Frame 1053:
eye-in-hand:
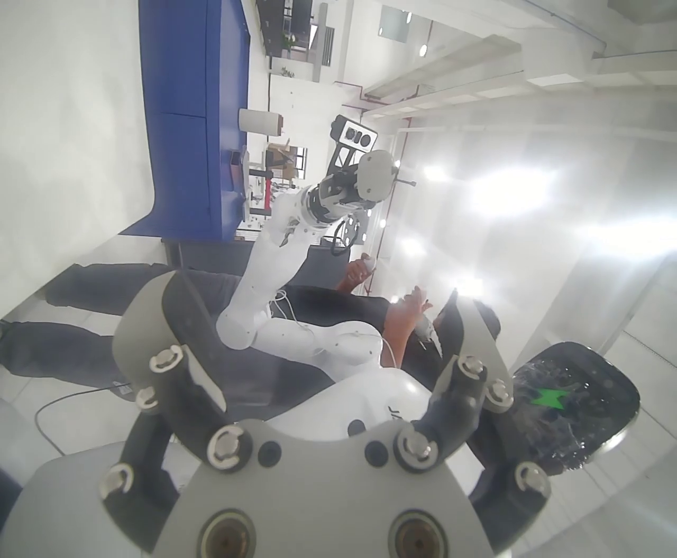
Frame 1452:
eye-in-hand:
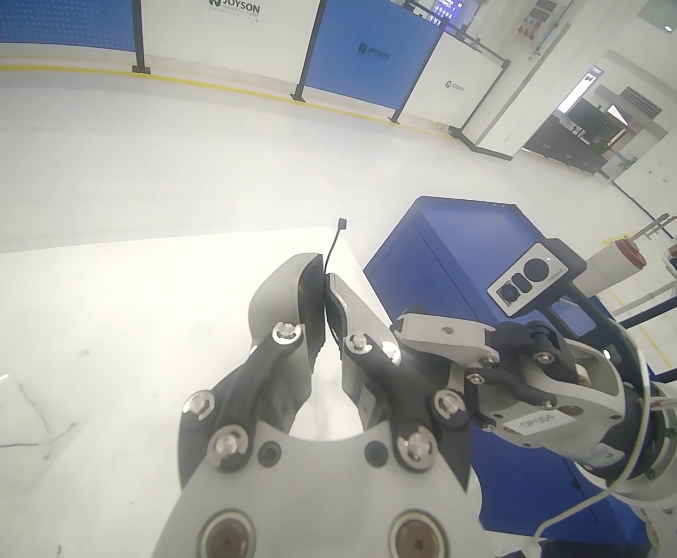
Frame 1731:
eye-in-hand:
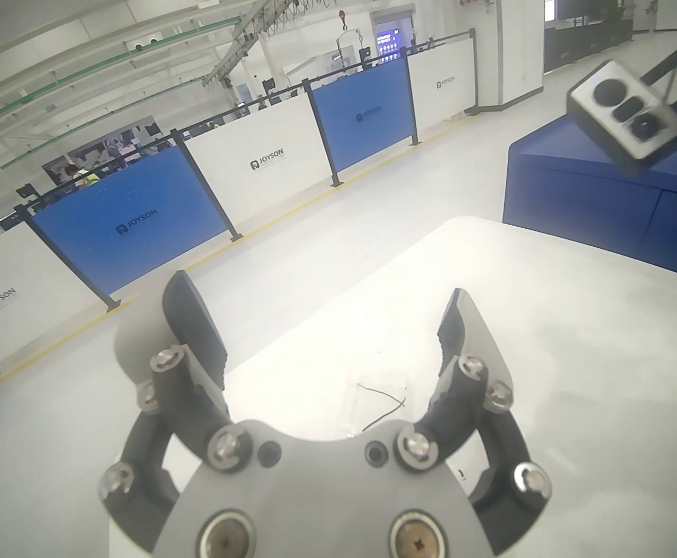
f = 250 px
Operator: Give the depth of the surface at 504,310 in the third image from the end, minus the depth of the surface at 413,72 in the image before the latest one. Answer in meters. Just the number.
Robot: 1.63
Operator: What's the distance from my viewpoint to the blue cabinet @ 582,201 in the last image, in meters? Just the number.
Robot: 0.52
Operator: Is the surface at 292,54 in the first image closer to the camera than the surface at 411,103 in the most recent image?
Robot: no
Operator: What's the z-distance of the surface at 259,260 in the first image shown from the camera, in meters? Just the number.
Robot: 0.51
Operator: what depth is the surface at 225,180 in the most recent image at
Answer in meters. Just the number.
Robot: 2.69
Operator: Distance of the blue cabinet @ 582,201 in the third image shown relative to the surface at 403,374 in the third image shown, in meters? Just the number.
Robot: 0.56
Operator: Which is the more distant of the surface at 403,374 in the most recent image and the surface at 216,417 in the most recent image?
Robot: surface at 403,374 in the most recent image
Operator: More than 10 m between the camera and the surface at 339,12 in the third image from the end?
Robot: no
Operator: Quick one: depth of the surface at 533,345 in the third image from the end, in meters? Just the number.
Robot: 4.17
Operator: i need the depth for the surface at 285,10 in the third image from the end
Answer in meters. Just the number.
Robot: 4.72
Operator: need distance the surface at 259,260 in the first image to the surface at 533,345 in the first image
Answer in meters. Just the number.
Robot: 5.29
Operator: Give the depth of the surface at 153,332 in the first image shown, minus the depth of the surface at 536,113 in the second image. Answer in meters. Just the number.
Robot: -3.59
